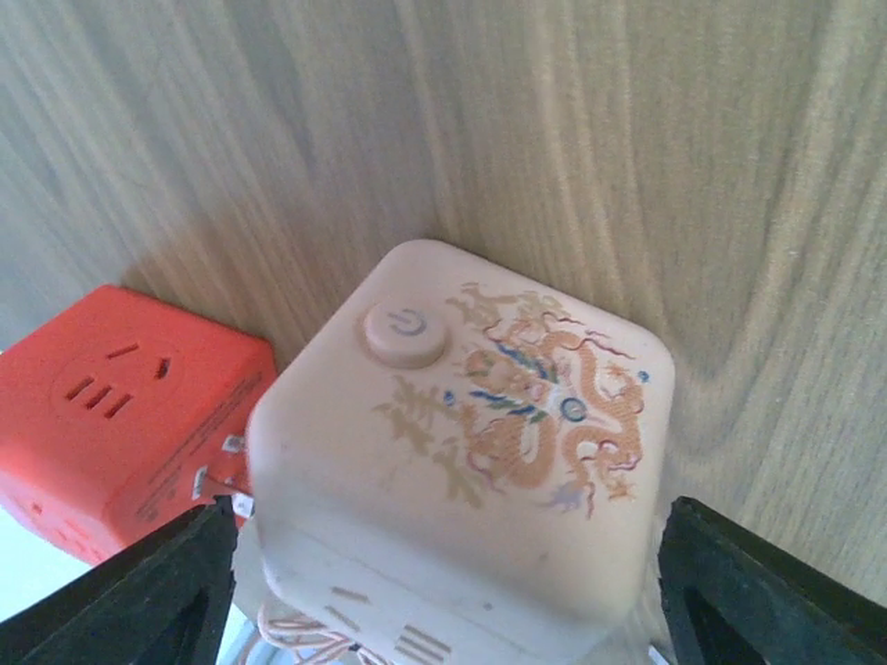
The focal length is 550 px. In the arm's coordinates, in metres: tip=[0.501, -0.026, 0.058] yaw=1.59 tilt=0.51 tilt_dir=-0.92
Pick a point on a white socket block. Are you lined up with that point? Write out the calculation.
White socket block: at (458, 446)
Spot straight below the gripper: (445, 533)
Gap right in the picture: about 0.004 m
Gap up in the picture: about 0.029 m
Picture right, in the arm's axes = (cos(yaw), sin(yaw)) = (cos(1.59), sin(1.59)) = (-0.019, 1.000)
Picture up, in the arm's axes = (-sin(yaw), cos(yaw)) = (-1.000, -0.019)
Move = gap right * picture right + gap up * picture up = 0.004 * (-0.019, 1.000) + 0.029 * (-1.000, -0.019) = (-0.029, 0.003) m
Goal = tip + move = (0.501, -0.026) + (-0.029, 0.003) = (0.472, -0.023) m
Distance to move = sqrt((-0.029)^2 + 0.003^2) = 0.029 m
Lined up (within 0.02 m)? 0.029 >= 0.02, so no
